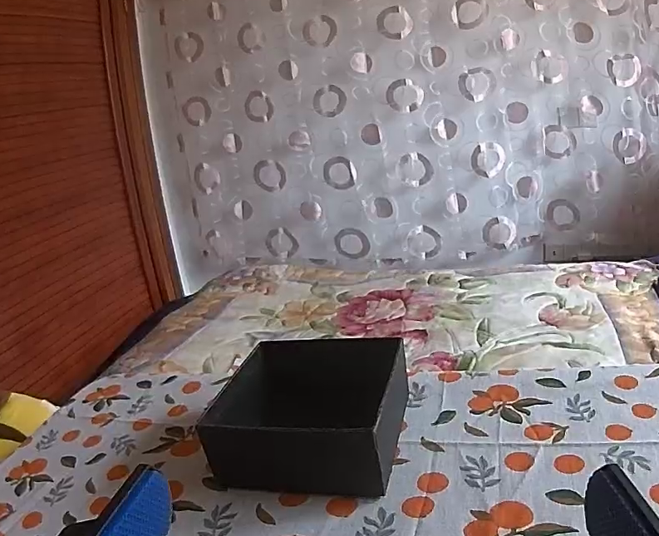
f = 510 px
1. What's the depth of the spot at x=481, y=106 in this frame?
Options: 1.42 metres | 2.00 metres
2.00 metres
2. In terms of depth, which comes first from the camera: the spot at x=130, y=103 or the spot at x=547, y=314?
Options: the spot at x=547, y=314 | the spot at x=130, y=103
the spot at x=547, y=314
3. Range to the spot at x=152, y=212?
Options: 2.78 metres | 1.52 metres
1.52 metres
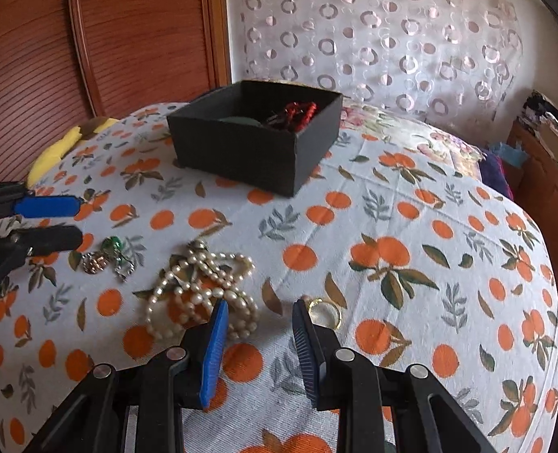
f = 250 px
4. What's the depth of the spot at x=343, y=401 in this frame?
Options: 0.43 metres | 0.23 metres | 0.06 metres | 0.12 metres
0.06 metres
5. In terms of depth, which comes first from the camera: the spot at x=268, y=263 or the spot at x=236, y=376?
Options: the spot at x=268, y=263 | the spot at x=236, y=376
the spot at x=236, y=376
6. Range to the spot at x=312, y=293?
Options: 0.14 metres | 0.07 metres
0.14 metres
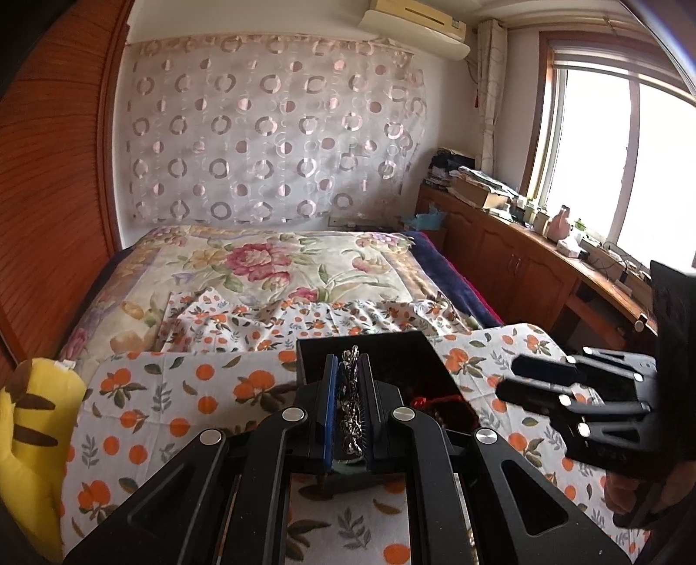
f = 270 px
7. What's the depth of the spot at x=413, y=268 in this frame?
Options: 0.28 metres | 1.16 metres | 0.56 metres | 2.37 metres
1.16 metres
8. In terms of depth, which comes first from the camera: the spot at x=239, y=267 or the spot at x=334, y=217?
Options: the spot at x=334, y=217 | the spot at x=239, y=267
the spot at x=239, y=267
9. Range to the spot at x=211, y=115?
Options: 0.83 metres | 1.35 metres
1.35 metres
